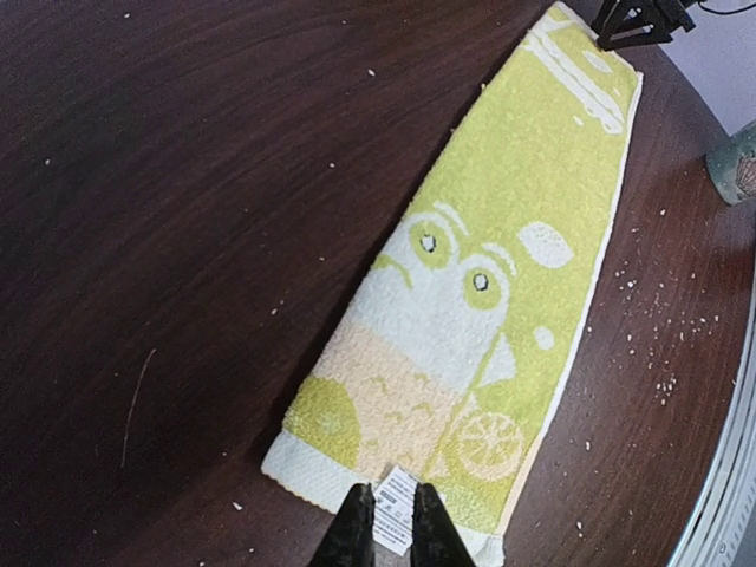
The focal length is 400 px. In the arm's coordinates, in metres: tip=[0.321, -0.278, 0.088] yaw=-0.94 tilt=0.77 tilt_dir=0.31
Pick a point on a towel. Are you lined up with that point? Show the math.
Towel: at (437, 380)
Going straight down, the gripper lands at: (342, 466)
Gap right in the picture ≈ 0.045 m
Gap up in the picture ≈ 0.039 m
Picture right, in the arm's axes = (cos(yaw), sin(yaw)) = (cos(-0.94), sin(-0.94)) = (0.590, -0.808)
Picture up, in the arm's axes = (-sin(yaw), cos(yaw)) = (0.808, 0.590)
Move = gap right * picture right + gap up * picture up = 0.045 * (0.590, -0.808) + 0.039 * (0.808, 0.590) = (0.058, -0.013) m
Target = tip + move = (0.321, -0.278) + (0.058, -0.013) = (0.379, -0.291) m
Distance to move = sqrt(0.058^2 + (-0.013)^2) = 0.059 m
Lined up (within 0.02 m)? 0.059 >= 0.02, so no
